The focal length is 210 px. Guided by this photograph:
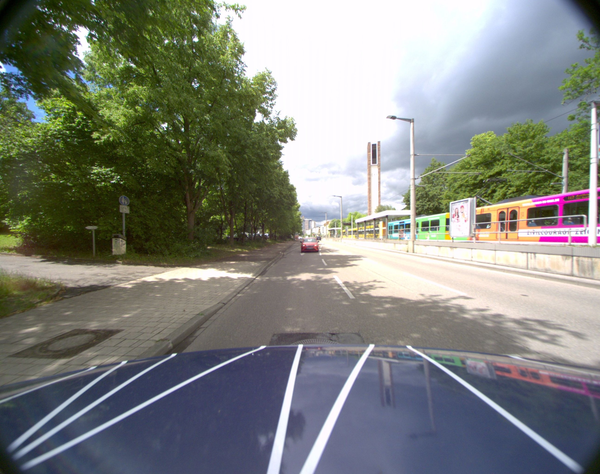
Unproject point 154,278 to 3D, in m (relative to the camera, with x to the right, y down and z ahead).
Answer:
(-5.28, 1.40, 7.56)

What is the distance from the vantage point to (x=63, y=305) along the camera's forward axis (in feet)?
15.4

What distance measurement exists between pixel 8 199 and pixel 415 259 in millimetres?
20130

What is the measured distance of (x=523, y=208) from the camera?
12738mm

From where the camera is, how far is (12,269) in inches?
282

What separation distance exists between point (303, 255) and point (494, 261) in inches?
450

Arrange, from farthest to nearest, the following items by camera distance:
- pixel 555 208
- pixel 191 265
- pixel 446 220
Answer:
1. pixel 446 220
2. pixel 555 208
3. pixel 191 265

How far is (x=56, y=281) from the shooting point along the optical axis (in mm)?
6246

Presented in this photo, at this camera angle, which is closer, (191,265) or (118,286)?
(118,286)

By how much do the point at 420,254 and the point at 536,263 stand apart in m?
7.11

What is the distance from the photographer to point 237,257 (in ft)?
49.9

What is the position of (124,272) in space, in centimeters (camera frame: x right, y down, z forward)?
(-658, 124, 787)

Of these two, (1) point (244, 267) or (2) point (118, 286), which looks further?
(1) point (244, 267)

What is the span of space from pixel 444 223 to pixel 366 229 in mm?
8615

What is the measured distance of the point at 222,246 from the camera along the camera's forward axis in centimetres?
2250

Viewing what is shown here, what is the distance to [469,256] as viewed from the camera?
32.2 feet

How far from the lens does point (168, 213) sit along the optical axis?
11811 mm

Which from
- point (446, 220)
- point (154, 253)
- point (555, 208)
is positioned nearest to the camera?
point (154, 253)

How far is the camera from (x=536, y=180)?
18.2 m

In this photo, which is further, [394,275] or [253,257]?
[253,257]

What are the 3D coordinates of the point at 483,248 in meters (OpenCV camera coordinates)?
(7.83, 0.41, 9.07)

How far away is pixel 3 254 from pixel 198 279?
9137 millimetres

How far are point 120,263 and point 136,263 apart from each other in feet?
1.65
